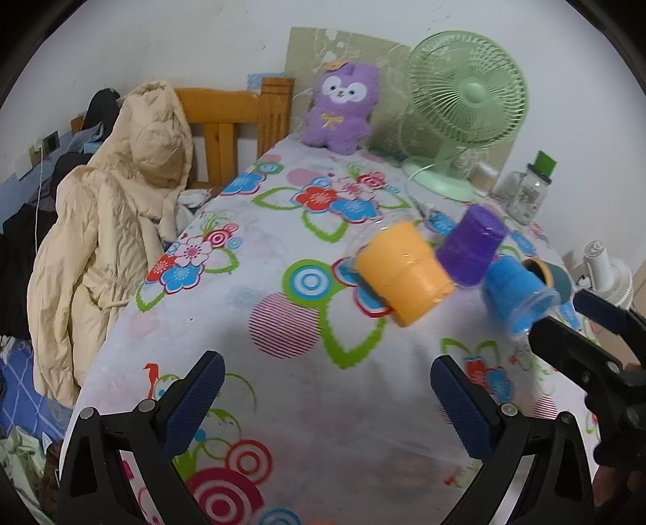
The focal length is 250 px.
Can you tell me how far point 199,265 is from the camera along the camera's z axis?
0.710ft

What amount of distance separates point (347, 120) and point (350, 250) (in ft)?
1.062

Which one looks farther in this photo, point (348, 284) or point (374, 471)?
point (348, 284)

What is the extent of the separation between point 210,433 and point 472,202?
22.11 inches

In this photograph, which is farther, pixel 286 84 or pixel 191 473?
pixel 286 84

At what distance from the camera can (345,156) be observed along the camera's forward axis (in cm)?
46.0

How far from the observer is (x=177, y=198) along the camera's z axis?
1.664 ft

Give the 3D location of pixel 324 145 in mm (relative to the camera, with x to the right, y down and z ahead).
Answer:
(-1, -287, 468)

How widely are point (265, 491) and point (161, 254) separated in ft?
1.213

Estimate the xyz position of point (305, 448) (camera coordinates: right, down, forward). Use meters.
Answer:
(-0.013, 0.107, 0.132)

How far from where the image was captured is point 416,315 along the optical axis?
186mm

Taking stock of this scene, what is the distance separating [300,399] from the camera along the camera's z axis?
15.5 centimetres

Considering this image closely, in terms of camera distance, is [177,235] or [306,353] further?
[177,235]

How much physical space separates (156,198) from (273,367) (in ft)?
1.535

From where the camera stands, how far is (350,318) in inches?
8.13

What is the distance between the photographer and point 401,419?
0.153 m

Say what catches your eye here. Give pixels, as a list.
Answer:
- cream coat (108,225)

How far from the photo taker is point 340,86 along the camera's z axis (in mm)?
384
